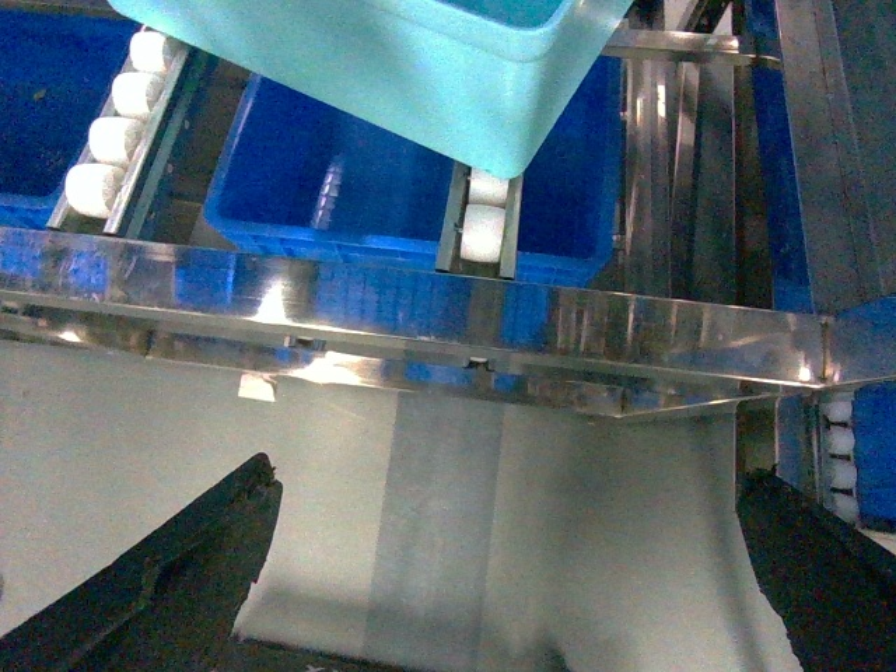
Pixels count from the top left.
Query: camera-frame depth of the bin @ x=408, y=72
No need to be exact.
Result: Around 264 mm
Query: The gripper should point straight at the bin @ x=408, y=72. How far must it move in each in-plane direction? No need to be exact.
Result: Left 35 mm; up 50 mm
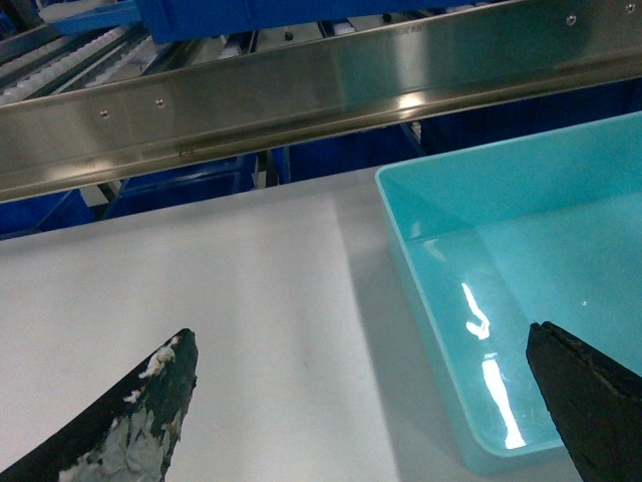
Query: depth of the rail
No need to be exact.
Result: Around 423 mm
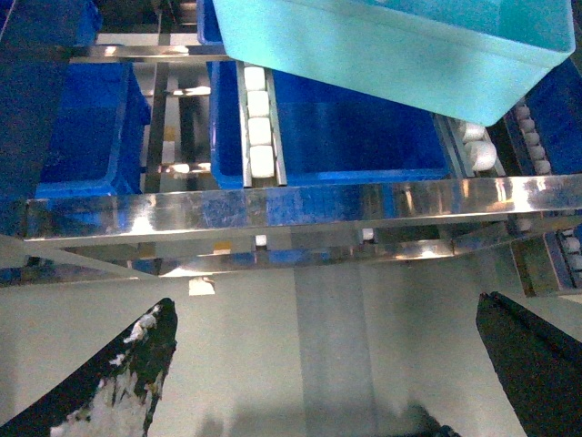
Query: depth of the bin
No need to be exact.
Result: Around 329 mm
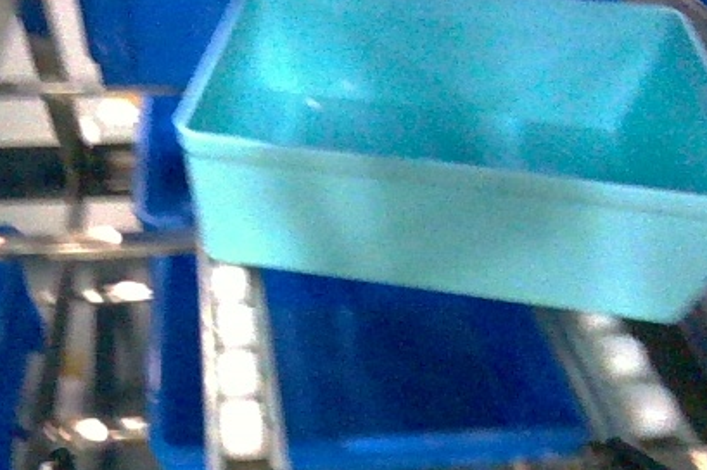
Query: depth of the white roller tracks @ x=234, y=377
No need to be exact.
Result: Around 396 mm
